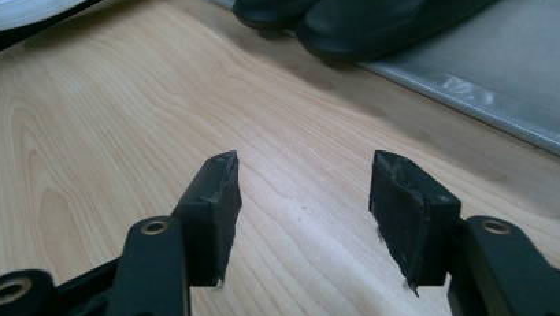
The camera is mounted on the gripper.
The spot at 559,220 and the spot at 211,200: distance (inches)? 7 in
10 in — is the spot at 155,212 closer than that to the camera? True or false? true
Depth estimate for the spot at 370,85, please. (Unit: inches) 9 in
Taking the spot at 211,200 as the reference, how far behind it is the spot at 430,303 in depth (inches)? 3 in
Depth reading at the spot at 69,69 (inches)? 14 in
What depth would a depth sensor at the camera report for the spot at 385,75 (inches)? 9 in
Range to the spot at 559,220 (inches)? 6 in
